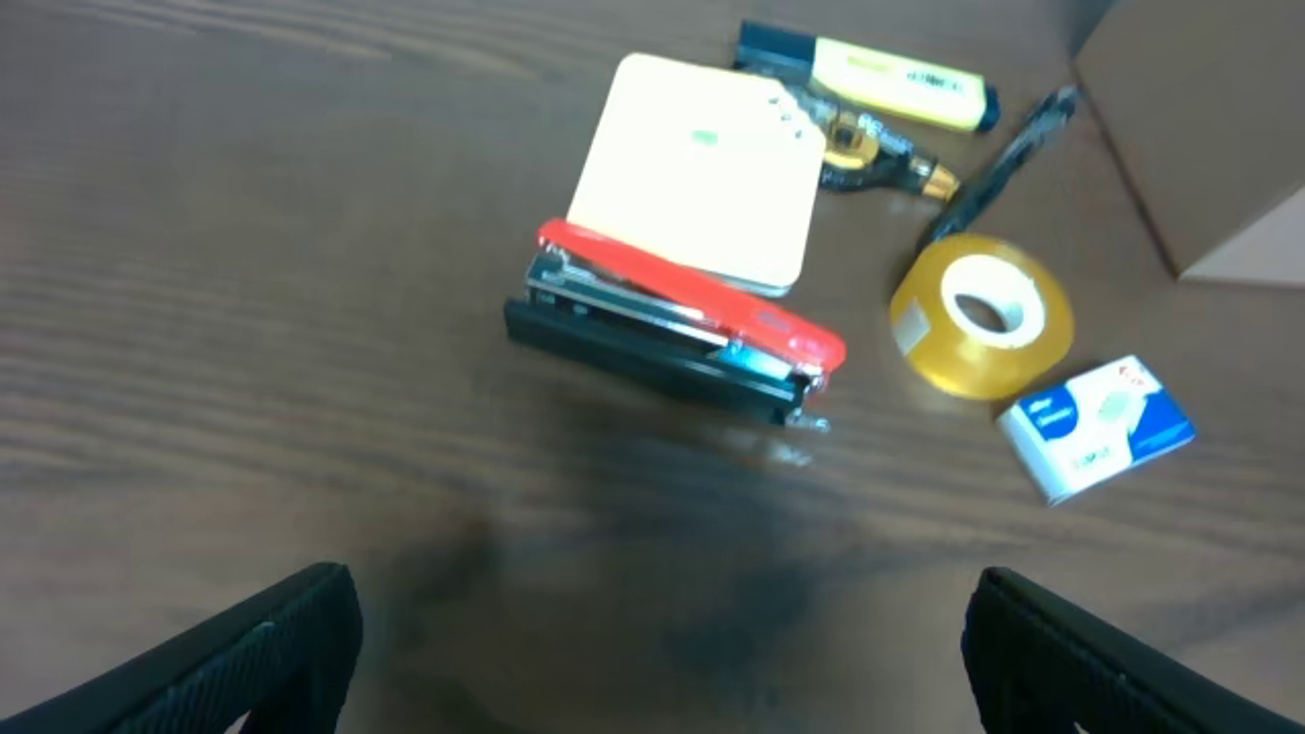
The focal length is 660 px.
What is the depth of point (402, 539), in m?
0.177
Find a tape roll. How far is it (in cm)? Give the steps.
Position in the image: (981, 363)
Opposite edges: (912, 268), (1046, 369)
Apparent size = √((1046 - 912)² + (369 - 268)²) = 168 px
Real size ≈ 5.2 cm
Depth = focal length × real size / apparent size = 660 × 5.2 / 168 = 20.4 cm
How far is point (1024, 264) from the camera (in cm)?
22.6
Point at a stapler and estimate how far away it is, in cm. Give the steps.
Position in the image: (618, 308)
Opposite edges: (526, 276), (826, 382)
Apparent size = √((826 - 526)² + (382 - 276)²) = 318 px
Real size ≈ 9.6 cm
Depth = focal length × real size / apparent size = 660 × 9.6 / 318 = 19.9 cm
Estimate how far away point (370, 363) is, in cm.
20.1
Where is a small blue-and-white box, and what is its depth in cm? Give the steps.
Position in the image: (1104, 421)
Opposite edges: (1074, 378), (1118, 472)
Apparent size = √((1118 - 1074)² + (472 - 378)²) = 104 px
Real size ≈ 3.1 cm
Depth = focal length × real size / apparent size = 660 × 3.1 / 104 = 19.7 cm
